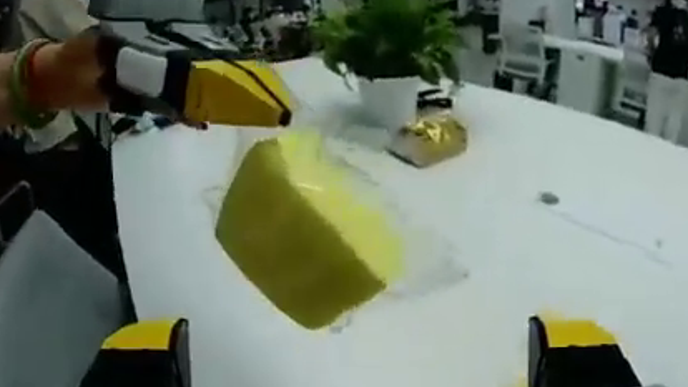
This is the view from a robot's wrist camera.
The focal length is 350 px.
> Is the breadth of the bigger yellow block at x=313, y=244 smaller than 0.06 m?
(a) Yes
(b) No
b
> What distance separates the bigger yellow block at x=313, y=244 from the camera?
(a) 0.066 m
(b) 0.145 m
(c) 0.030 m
b
